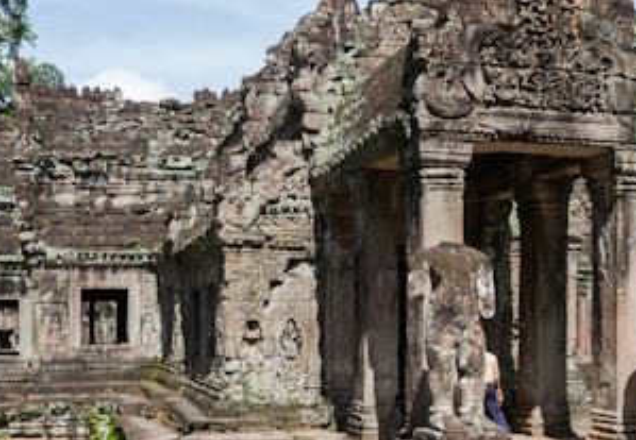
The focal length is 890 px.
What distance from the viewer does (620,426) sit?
8.57 metres

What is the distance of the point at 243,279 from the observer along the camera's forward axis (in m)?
11.1

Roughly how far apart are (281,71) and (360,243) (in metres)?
5.91

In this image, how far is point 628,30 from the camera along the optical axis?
865 cm

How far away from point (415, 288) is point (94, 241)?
1107 cm

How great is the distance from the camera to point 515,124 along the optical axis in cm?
813

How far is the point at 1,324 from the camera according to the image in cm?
2496

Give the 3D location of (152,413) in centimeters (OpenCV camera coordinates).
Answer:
(-257, 299, 1368)

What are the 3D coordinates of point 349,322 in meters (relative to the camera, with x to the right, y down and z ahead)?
(0.36, 1.20, 10.58)

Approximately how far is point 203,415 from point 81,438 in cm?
465

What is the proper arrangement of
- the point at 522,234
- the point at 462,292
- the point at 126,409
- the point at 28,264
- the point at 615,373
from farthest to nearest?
1. the point at 28,264
2. the point at 126,409
3. the point at 522,234
4. the point at 615,373
5. the point at 462,292

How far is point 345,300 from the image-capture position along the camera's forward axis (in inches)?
420

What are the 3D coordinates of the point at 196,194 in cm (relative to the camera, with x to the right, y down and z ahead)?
(-247, -52, 1790)

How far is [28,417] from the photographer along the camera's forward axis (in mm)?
14421

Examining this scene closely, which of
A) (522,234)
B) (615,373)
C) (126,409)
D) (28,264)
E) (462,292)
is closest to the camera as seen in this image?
(462,292)

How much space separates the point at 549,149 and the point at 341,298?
124 inches

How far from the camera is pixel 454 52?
7.92 metres

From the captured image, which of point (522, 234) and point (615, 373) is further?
point (522, 234)

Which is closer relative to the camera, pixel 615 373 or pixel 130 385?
pixel 615 373

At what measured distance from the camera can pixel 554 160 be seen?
9.94m

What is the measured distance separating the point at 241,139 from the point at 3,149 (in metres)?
6.23

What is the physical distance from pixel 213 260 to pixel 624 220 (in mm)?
5495

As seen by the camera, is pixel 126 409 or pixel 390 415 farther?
pixel 126 409
